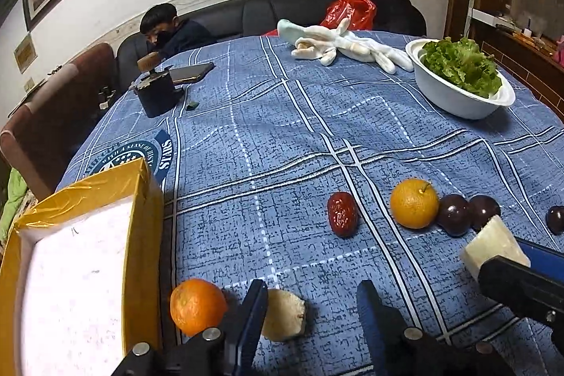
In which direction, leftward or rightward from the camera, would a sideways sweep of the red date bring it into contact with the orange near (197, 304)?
leftward
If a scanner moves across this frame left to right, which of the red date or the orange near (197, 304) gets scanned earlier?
the orange
